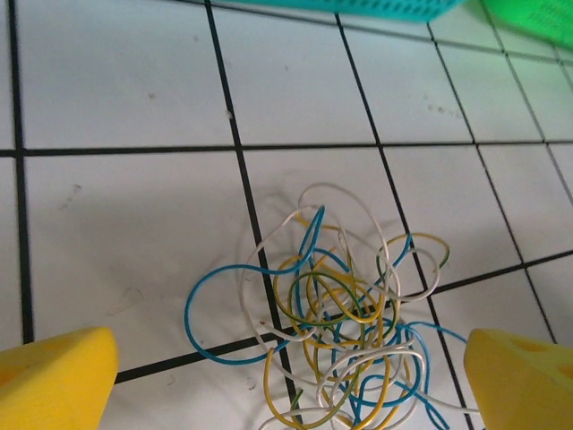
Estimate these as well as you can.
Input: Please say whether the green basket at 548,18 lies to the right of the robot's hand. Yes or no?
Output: yes
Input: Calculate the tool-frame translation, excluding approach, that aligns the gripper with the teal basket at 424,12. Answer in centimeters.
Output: To line the gripper up with the teal basket at 424,12 in its own frame, it should move 11 centimeters to the right and 9 centimeters up.
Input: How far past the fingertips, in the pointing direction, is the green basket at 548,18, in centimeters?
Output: I'd say 31 centimeters.
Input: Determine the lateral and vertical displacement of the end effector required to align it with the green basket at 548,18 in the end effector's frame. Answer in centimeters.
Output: Go 24 centimeters to the right and 9 centimeters up.
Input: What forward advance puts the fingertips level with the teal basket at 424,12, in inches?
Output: Looks like 10 inches.
